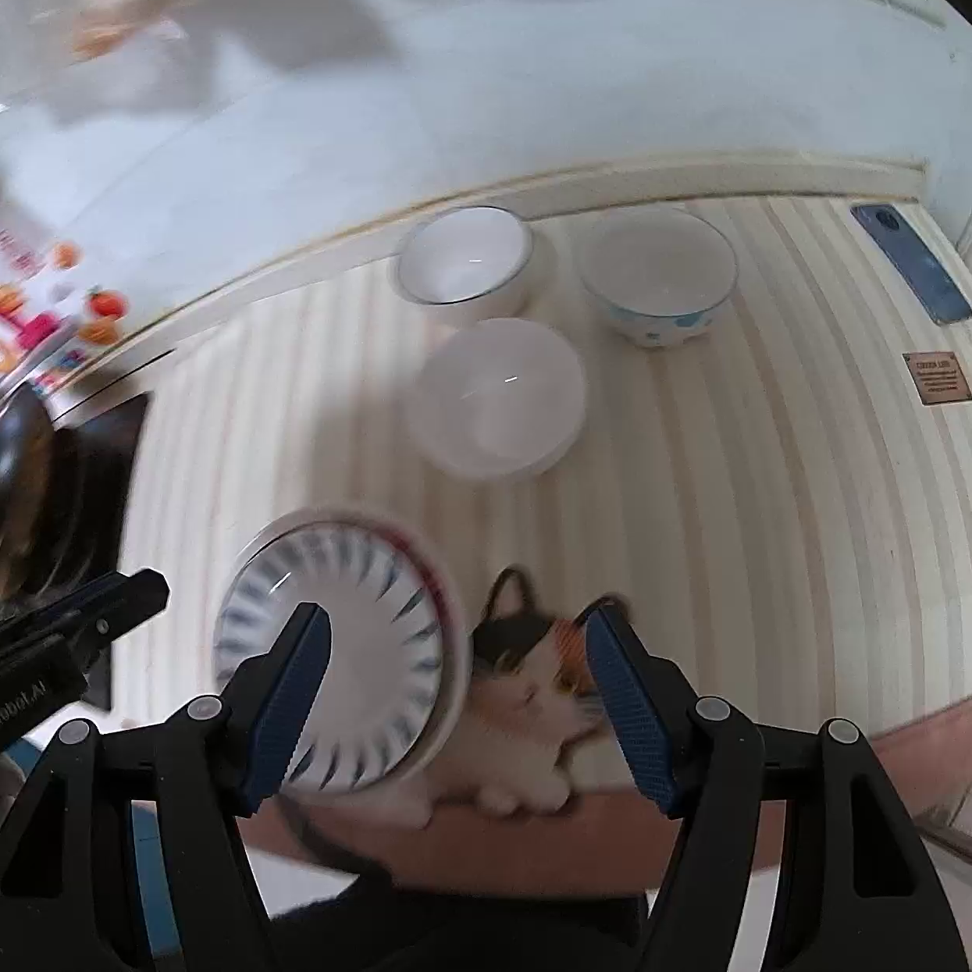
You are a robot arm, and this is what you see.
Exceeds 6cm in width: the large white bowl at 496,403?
yes
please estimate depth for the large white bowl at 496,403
roughly 0.357m
